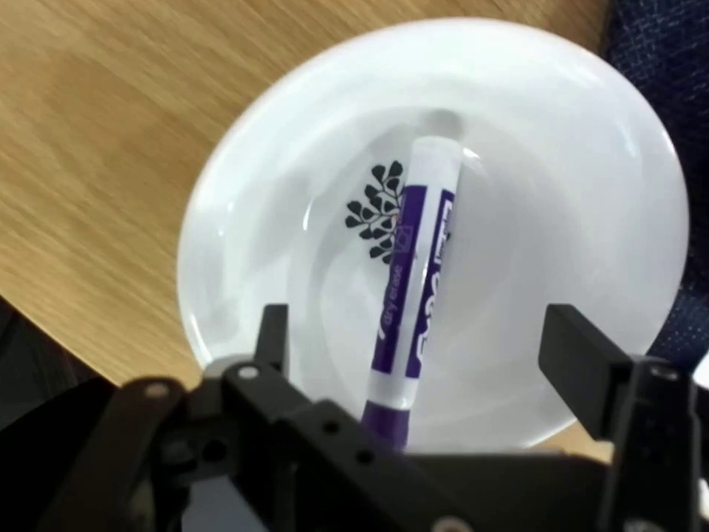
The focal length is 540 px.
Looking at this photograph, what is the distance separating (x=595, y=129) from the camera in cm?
16.1

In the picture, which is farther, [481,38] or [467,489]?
[481,38]

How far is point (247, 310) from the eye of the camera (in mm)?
161

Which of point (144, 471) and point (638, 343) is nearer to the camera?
point (144, 471)

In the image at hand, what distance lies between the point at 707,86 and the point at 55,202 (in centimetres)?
23.7

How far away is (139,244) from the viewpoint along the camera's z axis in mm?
209

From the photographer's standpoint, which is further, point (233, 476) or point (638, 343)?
point (638, 343)

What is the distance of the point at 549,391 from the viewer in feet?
0.643

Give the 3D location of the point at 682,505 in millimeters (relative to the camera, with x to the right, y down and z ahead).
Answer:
(44, 32, 77)

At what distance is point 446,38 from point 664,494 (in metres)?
0.105

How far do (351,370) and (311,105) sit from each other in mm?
99

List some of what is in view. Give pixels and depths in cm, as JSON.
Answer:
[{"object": "purple-and-white marker", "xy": [412, 291], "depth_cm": 16.6}, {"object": "white bowl", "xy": [620, 193], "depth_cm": 17.2}]

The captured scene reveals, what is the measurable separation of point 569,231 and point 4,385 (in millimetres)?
1254

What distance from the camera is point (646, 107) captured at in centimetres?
15.0

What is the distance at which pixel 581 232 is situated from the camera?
187 mm

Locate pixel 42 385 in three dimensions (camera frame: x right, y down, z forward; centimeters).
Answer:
(-66.7, 25.5, 111.2)

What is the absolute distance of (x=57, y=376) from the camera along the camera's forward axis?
110.6cm

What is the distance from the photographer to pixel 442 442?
0.199 meters
